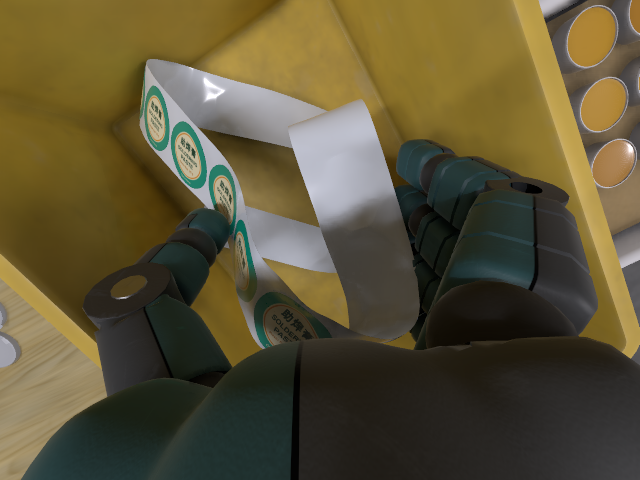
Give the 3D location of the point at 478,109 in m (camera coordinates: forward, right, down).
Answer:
(0.166, 0.107, -0.088)

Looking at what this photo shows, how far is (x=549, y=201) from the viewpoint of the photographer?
7.6 cm

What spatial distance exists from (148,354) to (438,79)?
0.773 feet

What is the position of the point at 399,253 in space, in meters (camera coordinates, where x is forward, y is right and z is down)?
(0.153, 0.049, 0.008)

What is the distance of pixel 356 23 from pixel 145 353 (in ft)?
1.004

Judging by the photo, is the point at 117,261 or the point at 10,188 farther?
the point at 117,261

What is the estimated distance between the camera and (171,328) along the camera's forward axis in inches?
3.43

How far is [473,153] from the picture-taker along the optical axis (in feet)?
0.642

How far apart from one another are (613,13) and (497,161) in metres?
0.217

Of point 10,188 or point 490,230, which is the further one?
point 10,188

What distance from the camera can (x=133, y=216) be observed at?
0.741ft

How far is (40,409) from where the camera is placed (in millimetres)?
359

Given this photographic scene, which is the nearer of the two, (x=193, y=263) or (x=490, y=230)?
(x=490, y=230)

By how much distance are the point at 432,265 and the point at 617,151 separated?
31.3 centimetres

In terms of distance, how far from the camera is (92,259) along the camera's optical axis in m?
0.168

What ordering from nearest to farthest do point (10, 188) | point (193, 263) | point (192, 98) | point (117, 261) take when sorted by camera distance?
point (193, 263), point (10, 188), point (117, 261), point (192, 98)

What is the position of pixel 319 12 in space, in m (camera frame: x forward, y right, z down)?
(0.257, -0.001, -0.237)

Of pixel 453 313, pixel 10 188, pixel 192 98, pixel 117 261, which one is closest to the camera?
pixel 453 313

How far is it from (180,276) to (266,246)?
185mm

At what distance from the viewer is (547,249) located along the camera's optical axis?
5.8cm

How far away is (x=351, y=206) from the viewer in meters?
0.165

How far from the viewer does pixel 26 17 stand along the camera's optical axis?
0.142 metres

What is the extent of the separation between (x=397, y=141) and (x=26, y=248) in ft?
1.062
